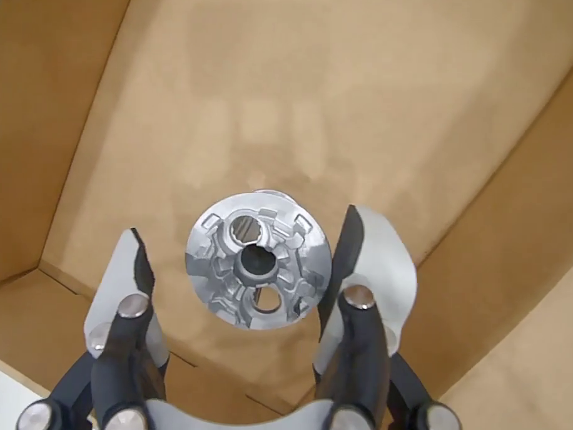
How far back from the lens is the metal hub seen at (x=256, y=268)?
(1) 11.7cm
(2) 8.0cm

(1) 11.7cm

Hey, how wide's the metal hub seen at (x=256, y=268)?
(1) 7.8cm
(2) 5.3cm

(2) 5.3cm

